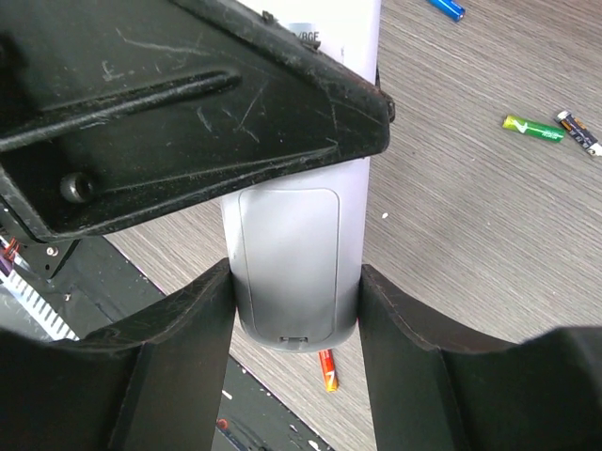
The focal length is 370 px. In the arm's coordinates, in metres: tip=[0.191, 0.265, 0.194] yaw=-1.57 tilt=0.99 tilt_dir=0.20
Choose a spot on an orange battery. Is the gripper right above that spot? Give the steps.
Orange battery: pixel (326, 361)
Going straight down, the gripper lands at: (295, 269)
Offset right in the picture ≈ -0.026 m (as if seen from straight overhead; perspective puts the point's pixel right of the landing spot)
Offset up in the picture ≈ -0.084 m
Picture right, in the arm's axes = (cos(yaw), sin(yaw)) = (cos(-1.57), sin(-1.57)) = (0.001, -1.000)
Picture up, in the arm's axes = (-sin(yaw), cos(yaw)) = (1.000, 0.001)
Move = offset right · picture right + offset up · picture up = -0.026 · (0.001, -1.000) + (-0.084) · (1.000, 0.001) = (-0.084, 0.026) m
Goal = tip + move = (0.191, 0.265) + (-0.084, 0.026) = (0.107, 0.291) m
Length of the move = √((-0.084)² + 0.026²) = 0.088 m
Lined up (within 0.02 m)? 0.088 ≥ 0.02, so no
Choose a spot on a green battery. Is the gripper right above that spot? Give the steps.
Green battery: pixel (517, 124)
Going straight down, the gripper lands at: (295, 269)
Offset right in the picture ≈ 0.126 m
Offset up in the picture ≈ 0.109 m
Picture right, in the arm's axes = (cos(yaw), sin(yaw)) = (cos(-1.57), sin(-1.57)) = (0.001, -1.000)
Picture up, in the arm's axes = (-sin(yaw), cos(yaw)) = (1.000, 0.001)
Move = offset right · picture right + offset up · picture up = 0.126 · (0.001, -1.000) + 0.109 · (1.000, 0.001) = (0.109, -0.126) m
Goal = tip + move = (0.191, 0.265) + (0.109, -0.126) = (0.300, 0.139) m
Length of the move = √(0.109² + (-0.126)²) = 0.167 m
Lined up (within 0.02 m)? 0.167 ≥ 0.02, so no
